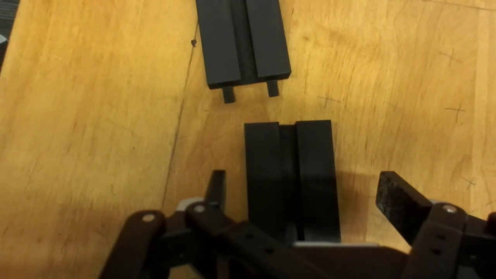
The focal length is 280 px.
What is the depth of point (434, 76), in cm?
22.9
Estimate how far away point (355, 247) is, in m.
0.10
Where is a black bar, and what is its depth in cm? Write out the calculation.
Location: (314, 132)
Edges: (300, 183), (335, 180)
Size in pixels = sqrt((335 - 300)**2 + (183 - 180)**2) = 35 px
Physical size ~ 2.5 cm
Depth = focal length * physical size / size in pixels = 280 * 2.5 / 35 = 20.0 cm
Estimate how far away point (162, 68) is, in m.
0.23
